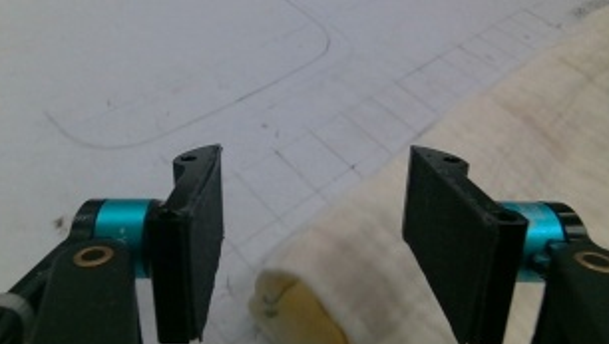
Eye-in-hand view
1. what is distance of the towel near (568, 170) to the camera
7.5 inches
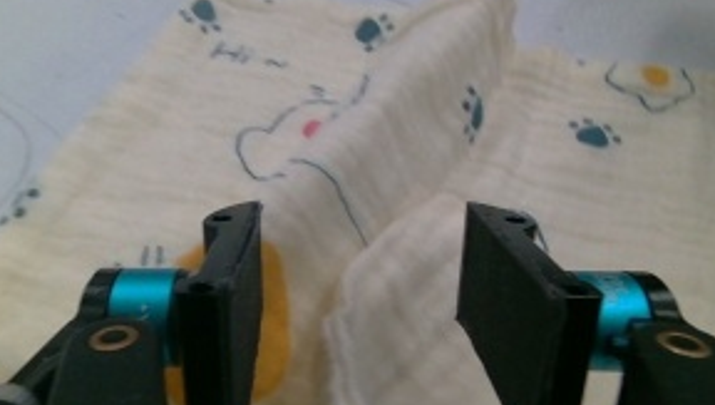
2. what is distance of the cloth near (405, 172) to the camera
5.7 inches
